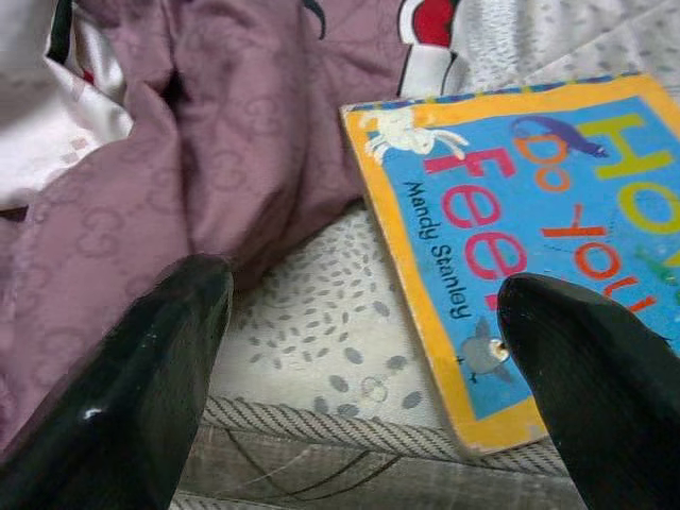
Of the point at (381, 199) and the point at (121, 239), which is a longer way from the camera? The point at (381, 199)
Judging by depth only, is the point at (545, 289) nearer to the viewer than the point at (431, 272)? Yes
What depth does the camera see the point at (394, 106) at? About 204 mm
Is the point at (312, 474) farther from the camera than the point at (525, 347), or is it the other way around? The point at (312, 474)
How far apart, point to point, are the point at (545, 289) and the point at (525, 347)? About 15 mm
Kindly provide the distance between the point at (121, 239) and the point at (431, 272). About 106 mm
